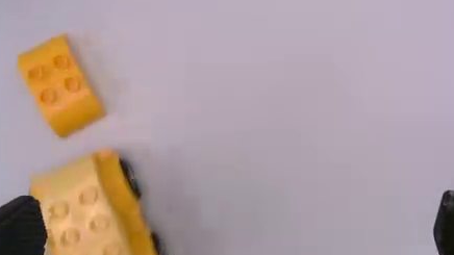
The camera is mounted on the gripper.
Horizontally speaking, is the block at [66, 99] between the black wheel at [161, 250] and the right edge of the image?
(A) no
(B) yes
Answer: (A) no
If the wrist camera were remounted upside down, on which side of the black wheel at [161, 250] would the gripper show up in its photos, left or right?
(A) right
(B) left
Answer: (B) left
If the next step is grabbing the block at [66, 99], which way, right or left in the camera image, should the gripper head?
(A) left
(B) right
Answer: (A) left
